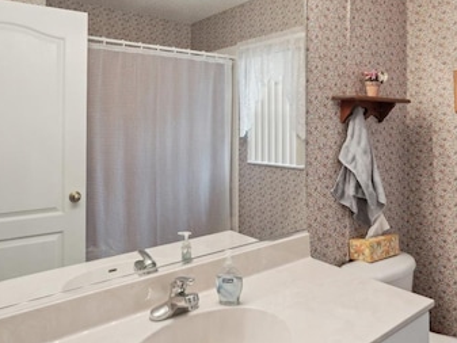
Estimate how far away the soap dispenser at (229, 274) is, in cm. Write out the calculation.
Edges: (229, 250), (228, 305)
Real span: about 16.1 cm
Span in pixels = sqrt((229 - 228)^2 + (305 - 250)^2) = 55 px
Focal length: about 400 px
Distance = focal length * real span / span in pixels = 400 * 16.1 / 55 = 117.1 cm
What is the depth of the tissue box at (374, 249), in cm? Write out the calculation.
Edges: (348, 252), (399, 245)
Real span: about 23.3 cm
Span in pixels = sqrt((399 - 348)^2 + (252 - 245)^2) = 51 px
Distance = focal length * real span / span in pixels = 400 * 23.3 / 51 = 182.7 cm
